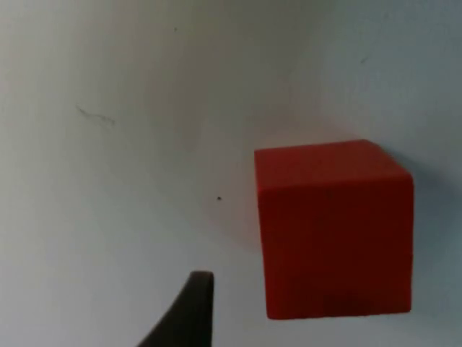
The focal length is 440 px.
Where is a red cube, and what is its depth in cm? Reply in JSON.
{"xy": [333, 228], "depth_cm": 14.2}
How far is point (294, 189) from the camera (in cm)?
13.9
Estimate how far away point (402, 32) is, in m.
0.17
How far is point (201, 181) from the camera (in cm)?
19.5
